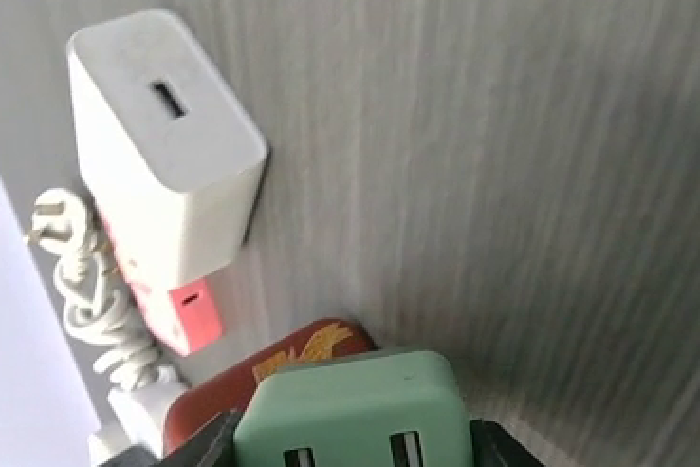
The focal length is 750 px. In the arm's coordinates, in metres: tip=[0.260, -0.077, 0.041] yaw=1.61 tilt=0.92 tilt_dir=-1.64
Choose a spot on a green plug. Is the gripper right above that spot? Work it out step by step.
Green plug: pixel (351, 431)
Going straight down, the gripper lands at: (474, 359)
Offset right in the picture: about 0.013 m, ignoring height (the point only appears left of the landing spot because of the viewpoint)
Offset up in the picture: about 0.021 m, ignoring height (the point only appears below the landing spot because of the viewpoint)
Picture right, in the arm's axes = (cos(yaw), sin(yaw)) = (cos(1.61), sin(1.61)) = (-0.039, 0.999)
Picture up, in the arm's axes = (-sin(yaw), cos(yaw)) = (-0.999, -0.039)
Move = offset right * picture right + offset up * picture up = 0.013 * (-0.039, 0.999) + 0.021 * (-0.999, -0.039) = (-0.021, 0.012) m
Target = tip + move = (0.260, -0.077) + (-0.021, 0.012) = (0.239, -0.065) m
Length of the move = sqrt((-0.021)^2 + 0.012^2) = 0.024 m
Lined up (within 0.02 m)? 0.024 >= 0.02, so no
